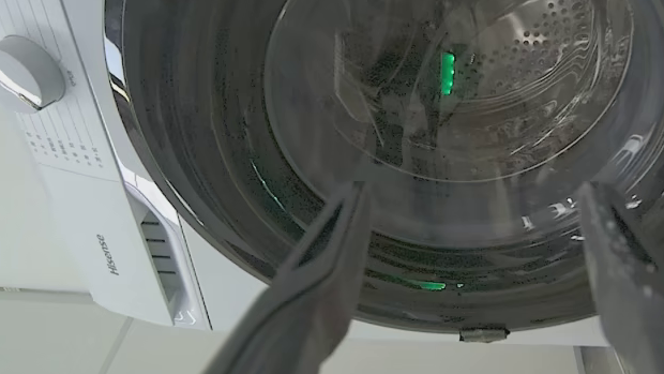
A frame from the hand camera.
Compare the depth of the point at x=184, y=241 and the point at x=181, y=104; which is closer to the camera? the point at x=181, y=104
Compare the depth of the point at x=295, y=32 and the point at x=572, y=168; which is closer to the camera? the point at x=295, y=32
Can you tell how far the point at x=166, y=144 is from the camera? Roughly is fine. approximately 42 centimetres
What's the camera's distance to the point at x=29, y=0? Roughly is fine. approximately 43 centimetres
From this vantage point, how far off is the point at x=564, y=200? Roughly is fine. approximately 44 centimetres
